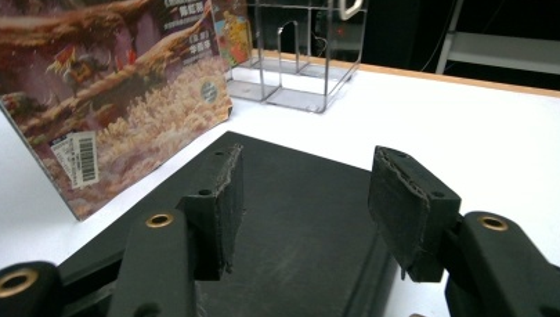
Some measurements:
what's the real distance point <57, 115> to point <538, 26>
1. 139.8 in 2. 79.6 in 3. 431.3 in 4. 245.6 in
2.
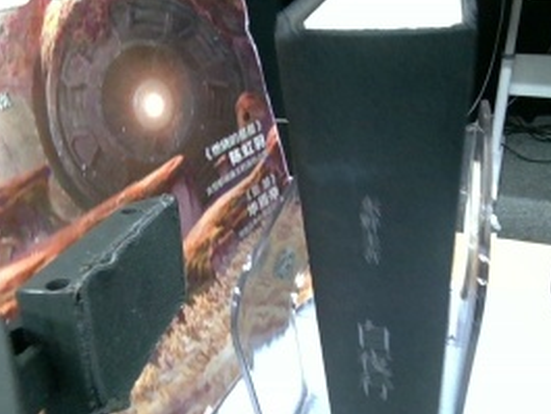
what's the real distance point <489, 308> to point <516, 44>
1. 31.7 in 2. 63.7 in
2.
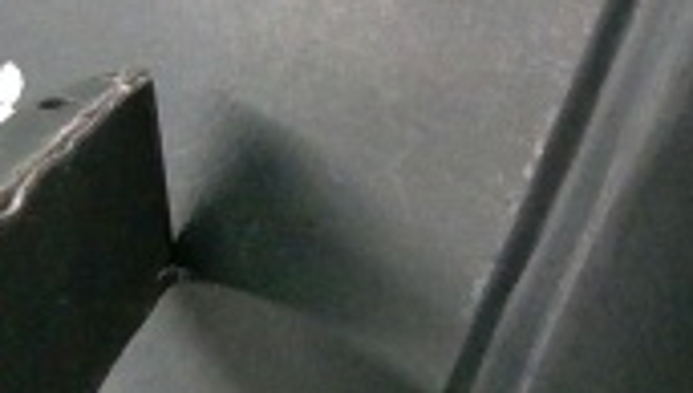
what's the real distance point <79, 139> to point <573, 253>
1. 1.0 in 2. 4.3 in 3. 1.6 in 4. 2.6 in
3.
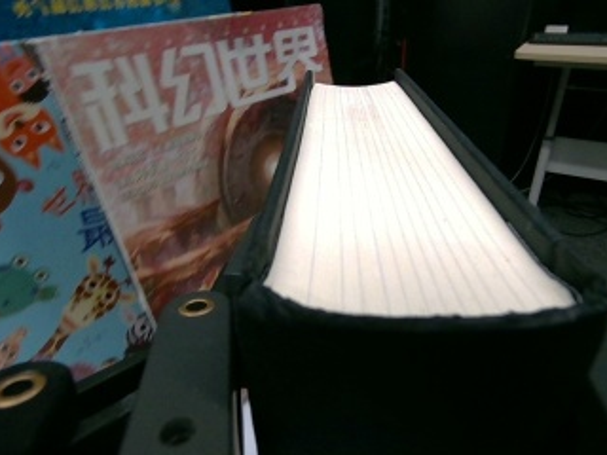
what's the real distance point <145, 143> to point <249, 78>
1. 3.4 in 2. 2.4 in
1.
